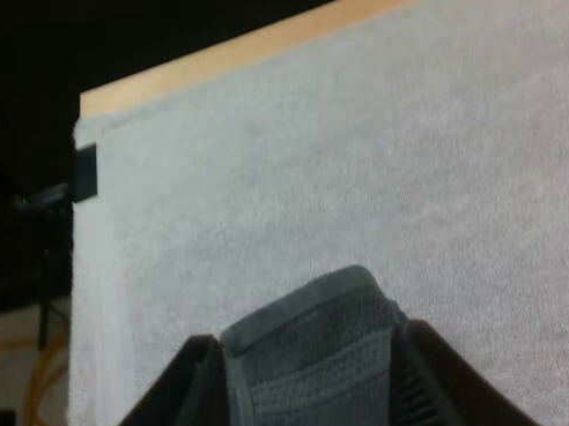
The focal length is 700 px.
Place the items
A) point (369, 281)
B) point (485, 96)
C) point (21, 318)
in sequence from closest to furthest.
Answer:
point (369, 281)
point (485, 96)
point (21, 318)

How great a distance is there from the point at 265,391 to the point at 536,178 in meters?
0.234

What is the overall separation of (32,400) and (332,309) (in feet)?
3.060

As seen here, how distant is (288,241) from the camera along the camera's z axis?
518 mm

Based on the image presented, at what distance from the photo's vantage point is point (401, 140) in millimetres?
542

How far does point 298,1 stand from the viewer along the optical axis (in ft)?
2.570

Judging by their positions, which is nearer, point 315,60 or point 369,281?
point 369,281

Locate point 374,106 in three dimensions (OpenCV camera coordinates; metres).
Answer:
(0.072, -0.086, 0.571)

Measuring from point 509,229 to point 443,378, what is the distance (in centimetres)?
39.5

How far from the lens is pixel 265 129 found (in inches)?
23.36

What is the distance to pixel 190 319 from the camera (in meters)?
0.505

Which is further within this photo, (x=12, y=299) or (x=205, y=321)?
(x=12, y=299)

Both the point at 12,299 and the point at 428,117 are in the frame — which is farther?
the point at 12,299

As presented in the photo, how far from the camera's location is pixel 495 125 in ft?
1.719

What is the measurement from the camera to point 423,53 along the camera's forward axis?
589 mm

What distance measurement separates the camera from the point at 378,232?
1.638 feet

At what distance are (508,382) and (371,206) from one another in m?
0.160

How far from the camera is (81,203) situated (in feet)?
2.002

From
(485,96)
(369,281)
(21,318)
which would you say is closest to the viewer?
(369,281)

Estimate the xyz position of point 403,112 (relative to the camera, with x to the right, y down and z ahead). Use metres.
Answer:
(0.093, -0.079, 0.558)

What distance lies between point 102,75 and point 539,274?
22.74 inches

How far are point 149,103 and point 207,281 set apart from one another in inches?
8.66

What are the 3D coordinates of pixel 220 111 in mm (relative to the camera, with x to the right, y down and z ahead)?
(-57, -90, 625)
